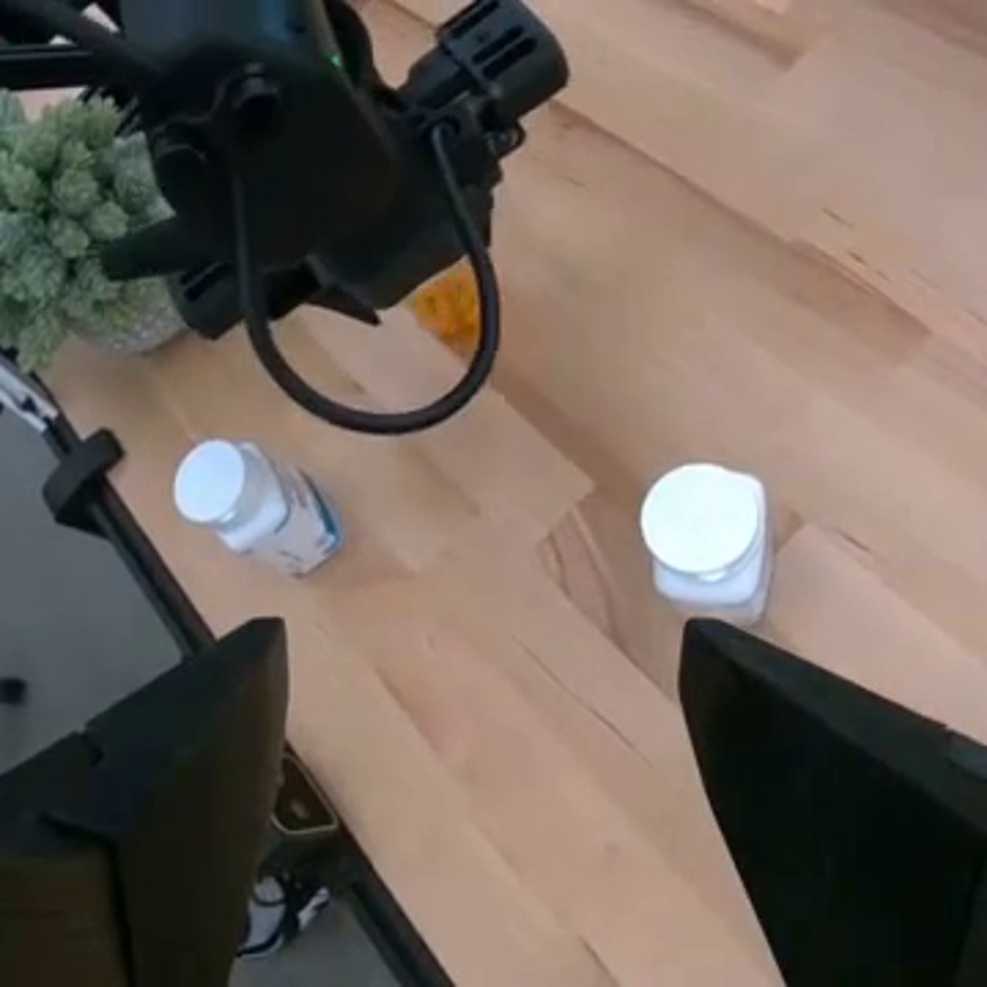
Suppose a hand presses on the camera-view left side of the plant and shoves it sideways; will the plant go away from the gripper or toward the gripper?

Toward the gripper

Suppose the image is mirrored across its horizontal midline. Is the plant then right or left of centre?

Left

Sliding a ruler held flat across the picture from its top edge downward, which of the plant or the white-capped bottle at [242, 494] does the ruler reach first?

The plant

